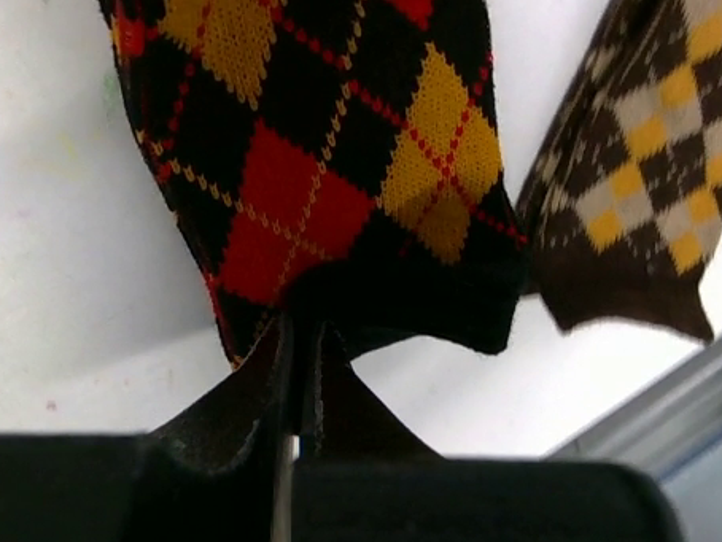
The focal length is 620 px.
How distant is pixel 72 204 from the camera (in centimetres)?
12.2

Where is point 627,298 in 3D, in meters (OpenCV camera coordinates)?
(0.078, 0.008, 0.187)

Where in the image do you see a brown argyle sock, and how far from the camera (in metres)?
(686, 143), 0.180 metres

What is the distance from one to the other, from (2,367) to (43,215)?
0.039 metres

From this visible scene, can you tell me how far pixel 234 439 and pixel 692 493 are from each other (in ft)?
1.159

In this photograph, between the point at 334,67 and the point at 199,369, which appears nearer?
the point at 334,67

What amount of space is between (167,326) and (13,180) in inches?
1.93

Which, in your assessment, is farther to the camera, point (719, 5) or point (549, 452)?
point (549, 452)

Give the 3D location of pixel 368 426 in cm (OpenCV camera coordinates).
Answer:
(0.1, 2.1, 8.4)

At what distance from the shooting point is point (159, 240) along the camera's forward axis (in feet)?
0.444

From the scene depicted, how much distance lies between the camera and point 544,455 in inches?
10.37

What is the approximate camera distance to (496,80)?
15.3cm

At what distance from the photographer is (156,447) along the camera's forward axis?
1.48 inches

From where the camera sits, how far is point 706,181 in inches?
7.68

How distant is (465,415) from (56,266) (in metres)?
0.147

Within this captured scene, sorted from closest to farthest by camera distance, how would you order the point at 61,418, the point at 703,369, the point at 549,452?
the point at 61,418
the point at 549,452
the point at 703,369

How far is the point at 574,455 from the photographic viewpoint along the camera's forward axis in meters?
0.275

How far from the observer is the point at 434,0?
0.121 metres
